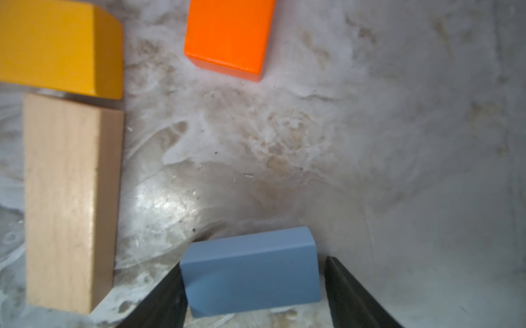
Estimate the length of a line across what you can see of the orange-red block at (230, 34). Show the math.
Actual size ≈ 2.9 cm
Edges: (187, 27), (267, 41)
Size in pixels = √((267 - 187)² + (41 - 27)²) = 81 px
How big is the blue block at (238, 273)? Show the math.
Actual size ≈ 5.9 cm
Edges: (183, 281), (317, 263)
Size in pixels = √((317 - 183)² + (281 - 263)²) = 135 px
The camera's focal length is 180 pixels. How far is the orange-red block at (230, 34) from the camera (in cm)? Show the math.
Depth = focal length × actual size / size in pixels = 180 × 2.9 / 81 = 6.4 cm
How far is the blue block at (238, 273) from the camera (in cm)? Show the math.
Depth = focal length × actual size / size in pixels = 180 × 5.9 / 135 = 7.9 cm
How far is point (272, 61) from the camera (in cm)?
8.0
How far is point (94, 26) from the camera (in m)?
0.07
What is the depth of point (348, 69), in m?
0.08
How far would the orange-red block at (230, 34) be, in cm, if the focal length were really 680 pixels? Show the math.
Depth = focal length × actual size / size in pixels = 680 × 2.9 / 81 = 24.3 cm
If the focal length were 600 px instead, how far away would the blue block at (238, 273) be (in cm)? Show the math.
Depth = focal length × actual size / size in pixels = 600 × 5.9 / 135 = 26.2 cm
